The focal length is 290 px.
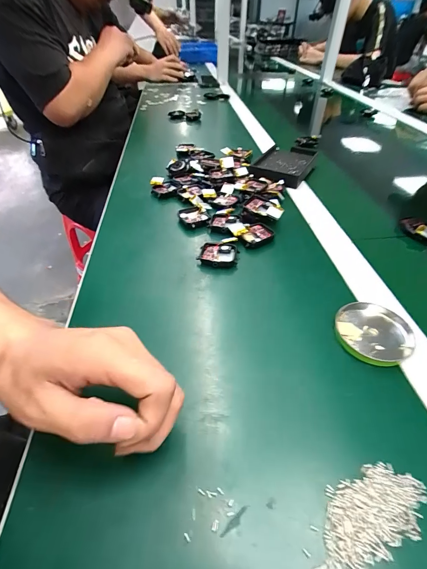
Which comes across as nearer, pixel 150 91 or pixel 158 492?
pixel 158 492

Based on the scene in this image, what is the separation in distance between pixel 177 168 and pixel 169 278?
27.2 centimetres

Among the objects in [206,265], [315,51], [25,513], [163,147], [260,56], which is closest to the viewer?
[25,513]

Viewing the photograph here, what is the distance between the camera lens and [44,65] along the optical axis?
0.640m

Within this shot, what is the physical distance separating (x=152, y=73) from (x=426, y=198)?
121.7cm

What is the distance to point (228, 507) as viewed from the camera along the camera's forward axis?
0.181 m

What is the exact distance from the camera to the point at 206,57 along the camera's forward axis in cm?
157.2

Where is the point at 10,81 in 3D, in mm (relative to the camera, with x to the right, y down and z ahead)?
(-505, -508, 723)

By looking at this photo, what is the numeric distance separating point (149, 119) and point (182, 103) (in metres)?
0.144

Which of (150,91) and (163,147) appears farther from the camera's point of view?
(150,91)

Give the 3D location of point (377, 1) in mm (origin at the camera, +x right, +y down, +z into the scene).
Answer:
(825, -1424, 1455)

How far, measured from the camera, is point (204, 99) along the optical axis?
0.932 meters

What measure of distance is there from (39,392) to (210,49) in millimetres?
1941

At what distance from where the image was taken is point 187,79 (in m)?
1.094

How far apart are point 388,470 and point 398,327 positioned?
0.132 meters

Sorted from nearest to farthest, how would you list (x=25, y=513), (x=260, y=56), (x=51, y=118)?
(x=25, y=513) → (x=51, y=118) → (x=260, y=56)

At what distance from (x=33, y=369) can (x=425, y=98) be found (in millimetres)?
1131

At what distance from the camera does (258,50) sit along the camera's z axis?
1752 millimetres

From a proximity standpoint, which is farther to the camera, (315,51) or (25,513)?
(315,51)

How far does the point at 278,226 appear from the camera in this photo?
1.376ft

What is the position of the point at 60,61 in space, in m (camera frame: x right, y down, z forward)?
(-0.339, -0.494, 0.642)

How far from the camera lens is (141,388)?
154mm

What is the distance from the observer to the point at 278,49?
176.2 cm
